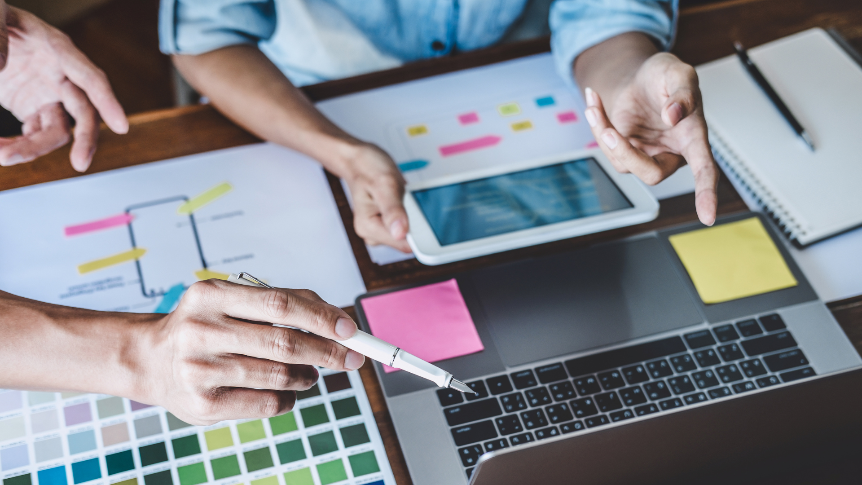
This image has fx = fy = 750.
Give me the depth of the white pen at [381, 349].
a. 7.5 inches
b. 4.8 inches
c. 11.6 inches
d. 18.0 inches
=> d
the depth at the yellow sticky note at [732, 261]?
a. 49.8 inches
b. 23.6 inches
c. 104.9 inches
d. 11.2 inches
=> b
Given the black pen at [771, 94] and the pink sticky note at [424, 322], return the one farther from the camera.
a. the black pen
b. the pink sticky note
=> a
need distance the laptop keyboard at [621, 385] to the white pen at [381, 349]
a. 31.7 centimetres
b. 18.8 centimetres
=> b
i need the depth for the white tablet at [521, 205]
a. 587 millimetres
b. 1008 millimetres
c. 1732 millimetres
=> a
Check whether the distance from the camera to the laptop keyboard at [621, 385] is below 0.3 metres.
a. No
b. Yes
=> a
